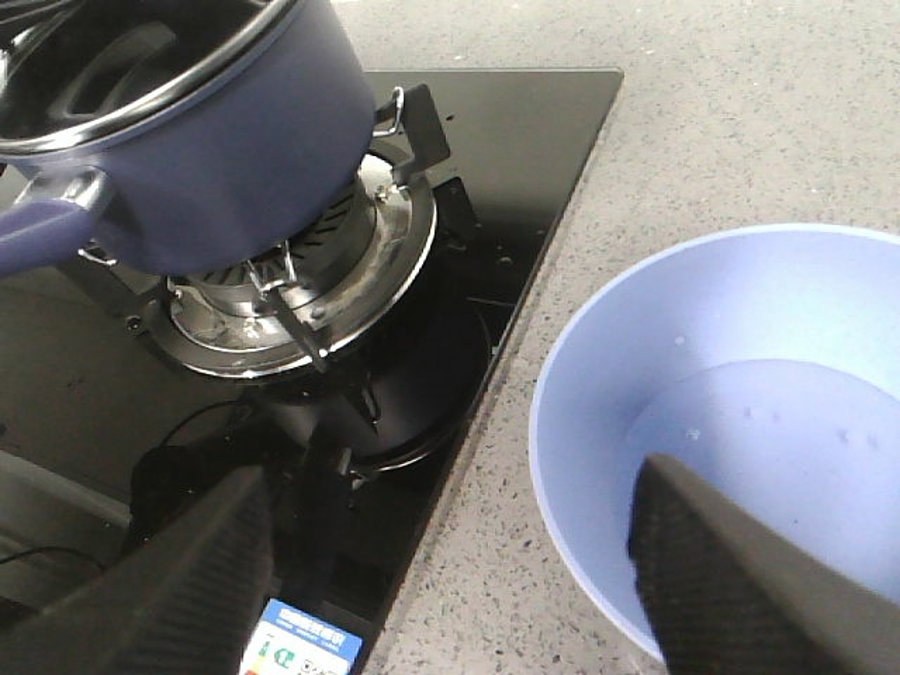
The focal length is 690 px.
Gripper needs to go left or right to reach the pot at (179, 137)?
[1] right [2] left
Answer: [2]
In the picture from the camera on the wrist, what's the up/down difference between the pot at (179, 137) and the gripper's direction line?
[1] down by 45 millimetres [2] up by 45 millimetres
Answer: [2]
Along the gripper's pointing direction, would the pot at (179, 137) lie beyond a 300 millimetres advance?
[1] Yes [2] No
Answer: [2]
